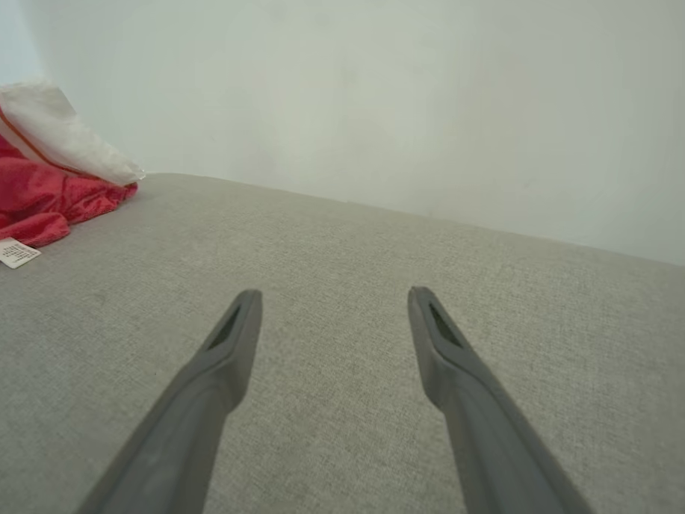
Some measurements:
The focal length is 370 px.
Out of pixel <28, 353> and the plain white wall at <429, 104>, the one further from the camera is the plain white wall at <429, 104>.
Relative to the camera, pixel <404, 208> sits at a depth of 22.9 inches.
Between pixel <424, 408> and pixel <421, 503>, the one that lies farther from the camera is pixel <424, 408>.
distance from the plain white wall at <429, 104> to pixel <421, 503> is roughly 19.1 inches
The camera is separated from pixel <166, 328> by 8.3 inches.
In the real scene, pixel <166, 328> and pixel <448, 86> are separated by 17.4 inches, point to point.
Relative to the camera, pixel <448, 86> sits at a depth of 18.9 inches.
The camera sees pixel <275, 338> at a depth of 7.8 inches.
